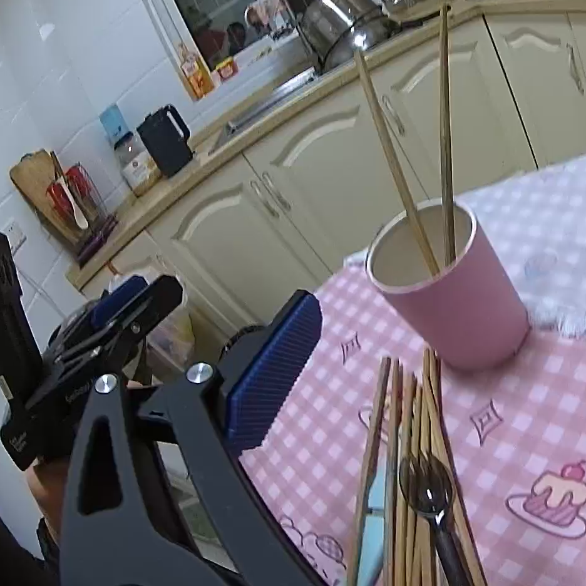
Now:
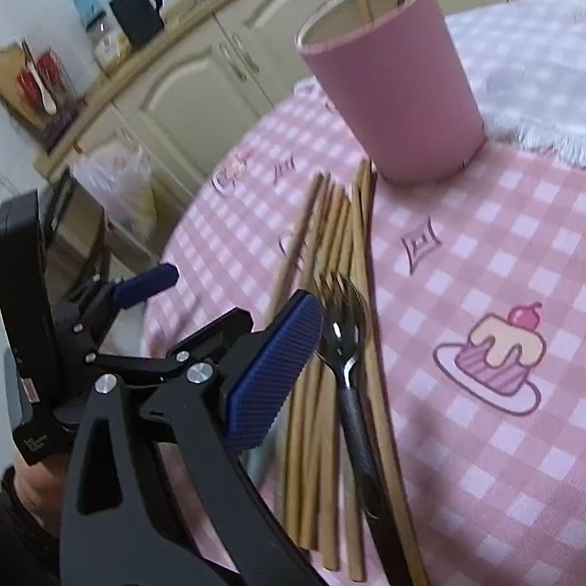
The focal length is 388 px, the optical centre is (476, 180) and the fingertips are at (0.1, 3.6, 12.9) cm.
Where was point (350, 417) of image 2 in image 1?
[445, 551]
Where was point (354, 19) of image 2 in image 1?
[410, 237]
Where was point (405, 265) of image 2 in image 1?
[476, 438]
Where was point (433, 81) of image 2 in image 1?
[488, 302]
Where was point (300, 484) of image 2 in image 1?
out of view
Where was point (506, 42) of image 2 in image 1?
[537, 222]
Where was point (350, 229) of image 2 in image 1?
[426, 410]
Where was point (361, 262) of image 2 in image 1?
[440, 438]
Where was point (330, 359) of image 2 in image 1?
[425, 512]
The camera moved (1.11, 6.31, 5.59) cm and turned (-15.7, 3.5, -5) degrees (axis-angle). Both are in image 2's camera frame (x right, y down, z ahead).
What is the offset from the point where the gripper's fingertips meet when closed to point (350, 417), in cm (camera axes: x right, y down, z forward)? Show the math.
Match in image 1: (445, 551)
Lens distortion: noticeable, but triangulation still works here
Without the rotation = (445, 551) rotated by (15.7, -3.5, 5) degrees = (406, 384)
Disparity in x = 406 - 350 = 56 px
Pixels from centre = 406 - 476 = -70 px
Depth = (focal length · move right - pixels from centre · move ahead) / disparity = (388 · 1.11 - (-70) · 5.59) / 56 = (430.68 - (-391.3)) / 56 = 821.98 / 56 = 14.7 cm
Right of the camera ≈ -5.8 cm
Down from the camera ≈ 10.9 cm
Offset = (right, down, depth) - fingertips = (-5.8, 10.9, 14.7) - (0.1, 3.6, 12.9) = (-5.9, 7.3, 1.8) cm
If I closed now, would that point be between the fingertips? no
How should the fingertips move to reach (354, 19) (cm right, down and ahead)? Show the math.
Match in image 1: (410, 237)
Lens distortion: too large to triangulate
Depth ≈ 22.1 cm
Right of the camera ≈ -7.8 cm
Down from the camera ≈ -10.2 cm
Offset = (right, down, depth) - fingertips = (-7.8, -10.2, 22.1) - (0.1, 3.6, 12.9) = (-7.9, -13.8, 9.2) cm
If I closed now, would that point be between the fingertips? no
